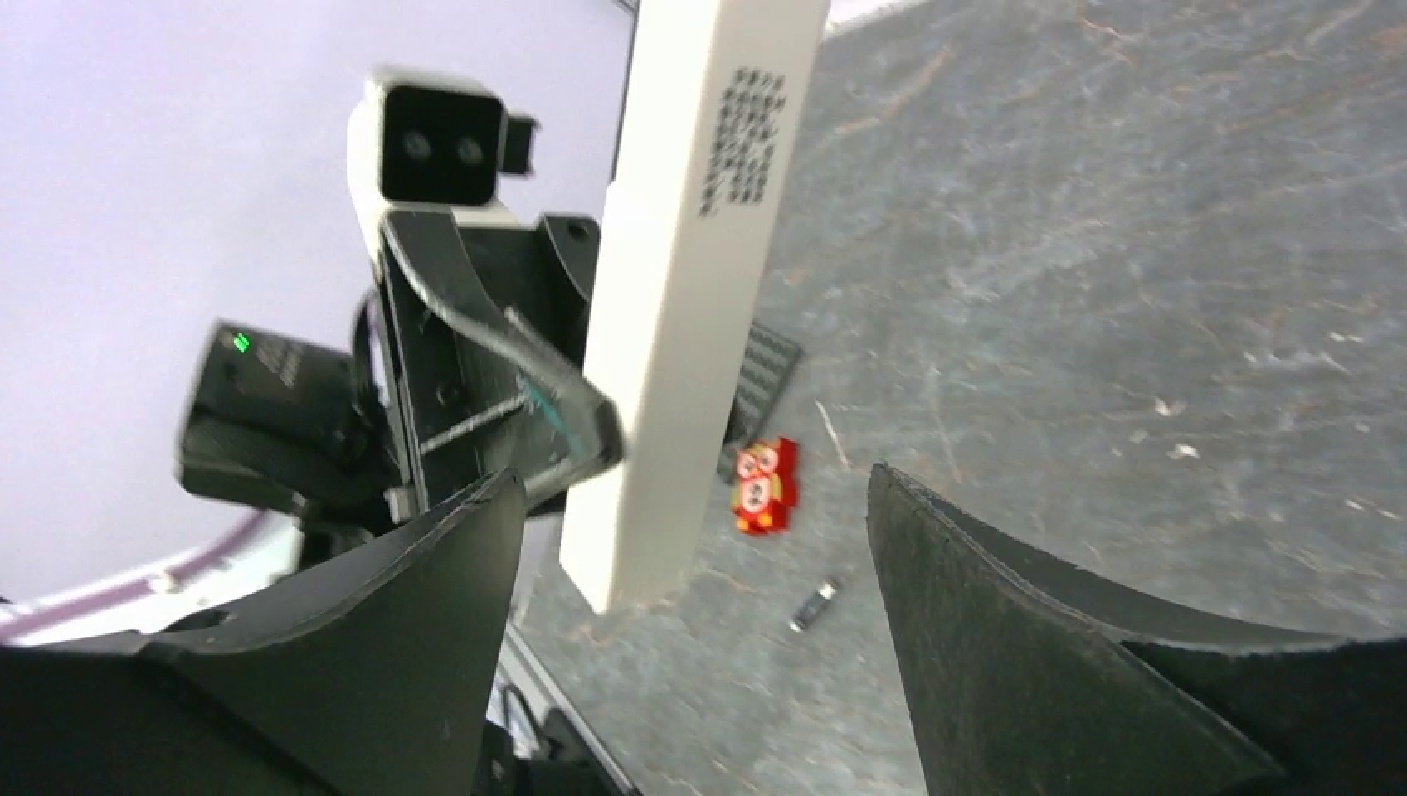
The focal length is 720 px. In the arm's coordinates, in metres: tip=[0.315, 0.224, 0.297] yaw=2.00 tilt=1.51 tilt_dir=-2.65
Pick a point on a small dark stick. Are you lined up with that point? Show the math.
Small dark stick: pixel (828, 589)
Where the gripper would land, going straight down: (1199, 683)
Error right in the image ≈ -0.193 m
Error up in the image ≈ 0.094 m
Image right, in the arm's axes = (cos(yaw), sin(yaw)) = (cos(2.00), sin(2.00)) = (-0.416, 0.909)
Image up, in the arm's axes = (-sin(yaw), cos(yaw)) = (-0.909, -0.416)
Move = error right × image right + error up × image up = -0.193 × (-0.416, 0.909) + 0.094 × (-0.909, -0.416) = (-0.005, -0.215) m
New position = tip + move = (0.315, 0.224) + (-0.005, -0.215) = (0.310, 0.009) m
Length of the move = √((-0.005)² + (-0.215)²) = 0.215 m
Lined up (within 0.02 m)? 0.215 ≥ 0.02, so no
